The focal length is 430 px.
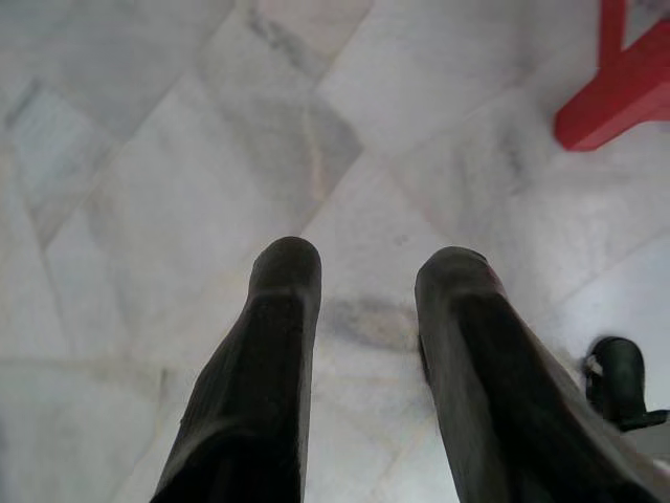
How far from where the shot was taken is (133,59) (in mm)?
773

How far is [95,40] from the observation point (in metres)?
0.809

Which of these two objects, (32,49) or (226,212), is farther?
(32,49)

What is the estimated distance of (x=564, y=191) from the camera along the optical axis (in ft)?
2.118

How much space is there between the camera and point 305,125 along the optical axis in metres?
0.685

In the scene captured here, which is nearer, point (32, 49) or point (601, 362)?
point (601, 362)

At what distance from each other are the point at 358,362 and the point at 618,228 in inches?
17.30

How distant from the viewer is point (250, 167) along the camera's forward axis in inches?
27.03

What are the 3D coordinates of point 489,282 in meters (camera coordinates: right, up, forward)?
(0.030, -0.006, 0.083)

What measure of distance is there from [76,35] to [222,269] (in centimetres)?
57.0

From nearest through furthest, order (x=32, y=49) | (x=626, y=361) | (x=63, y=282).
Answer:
(x=626, y=361)
(x=63, y=282)
(x=32, y=49)

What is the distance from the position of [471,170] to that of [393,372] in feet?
1.089

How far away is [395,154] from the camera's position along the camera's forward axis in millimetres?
669

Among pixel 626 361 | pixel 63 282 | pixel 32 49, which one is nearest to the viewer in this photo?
pixel 626 361

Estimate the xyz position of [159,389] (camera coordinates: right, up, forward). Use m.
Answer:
(-0.281, -0.219, 0.672)

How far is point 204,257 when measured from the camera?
0.681 m

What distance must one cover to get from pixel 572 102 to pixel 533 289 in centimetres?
27.8

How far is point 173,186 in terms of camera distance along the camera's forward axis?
2.288ft

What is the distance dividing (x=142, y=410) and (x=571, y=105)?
79.7 centimetres

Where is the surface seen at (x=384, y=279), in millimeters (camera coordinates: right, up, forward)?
(72, -43, 654)

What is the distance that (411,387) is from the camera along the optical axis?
0.638m

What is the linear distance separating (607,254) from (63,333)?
0.863 meters
